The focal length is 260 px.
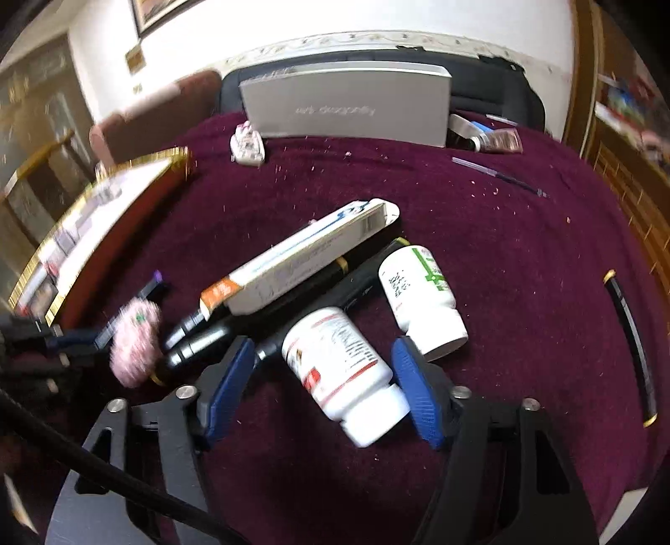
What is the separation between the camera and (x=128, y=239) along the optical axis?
225mm

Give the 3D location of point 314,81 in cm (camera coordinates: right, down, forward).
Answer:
(-0.9, -23.7, 25.1)

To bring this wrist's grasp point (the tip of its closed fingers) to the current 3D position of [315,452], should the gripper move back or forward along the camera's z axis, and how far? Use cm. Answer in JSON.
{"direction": "back", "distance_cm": 2.7}

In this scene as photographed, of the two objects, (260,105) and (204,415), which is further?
(260,105)

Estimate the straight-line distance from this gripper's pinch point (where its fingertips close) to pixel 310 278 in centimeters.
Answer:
4.1

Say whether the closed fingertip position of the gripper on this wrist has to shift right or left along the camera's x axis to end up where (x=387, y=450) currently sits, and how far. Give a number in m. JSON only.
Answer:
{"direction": "right", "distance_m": 0.030}

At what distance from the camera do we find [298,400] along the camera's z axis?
0.394 feet

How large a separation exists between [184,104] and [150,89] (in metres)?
0.95

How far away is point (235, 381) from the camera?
0.09 m

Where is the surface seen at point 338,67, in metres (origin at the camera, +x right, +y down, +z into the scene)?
(0.031, -0.378, 0.358)

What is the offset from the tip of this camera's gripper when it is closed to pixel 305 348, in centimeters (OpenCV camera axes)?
(-0.8, -0.6, -2.4)

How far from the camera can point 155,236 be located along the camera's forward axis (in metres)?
0.23

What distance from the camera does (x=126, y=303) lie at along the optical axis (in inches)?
7.06

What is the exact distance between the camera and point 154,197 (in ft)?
0.83

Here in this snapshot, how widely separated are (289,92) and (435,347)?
0.33m

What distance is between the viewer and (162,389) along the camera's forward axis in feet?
0.42

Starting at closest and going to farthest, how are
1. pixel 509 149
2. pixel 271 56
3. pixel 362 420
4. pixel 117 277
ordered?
pixel 362 420 < pixel 117 277 < pixel 509 149 < pixel 271 56

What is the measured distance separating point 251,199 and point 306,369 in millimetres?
191

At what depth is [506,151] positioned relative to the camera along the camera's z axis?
25.3cm

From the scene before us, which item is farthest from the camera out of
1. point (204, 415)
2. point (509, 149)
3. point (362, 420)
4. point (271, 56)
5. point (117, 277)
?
point (271, 56)

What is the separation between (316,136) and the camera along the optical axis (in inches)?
12.49

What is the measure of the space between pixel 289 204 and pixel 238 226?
50 millimetres

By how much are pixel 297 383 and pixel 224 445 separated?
2.11 inches

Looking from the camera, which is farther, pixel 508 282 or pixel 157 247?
pixel 157 247

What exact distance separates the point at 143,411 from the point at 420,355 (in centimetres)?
10.4

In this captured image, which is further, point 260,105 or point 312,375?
point 260,105

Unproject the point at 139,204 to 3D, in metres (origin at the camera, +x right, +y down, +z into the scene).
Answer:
(-0.206, -0.080, 0.230)
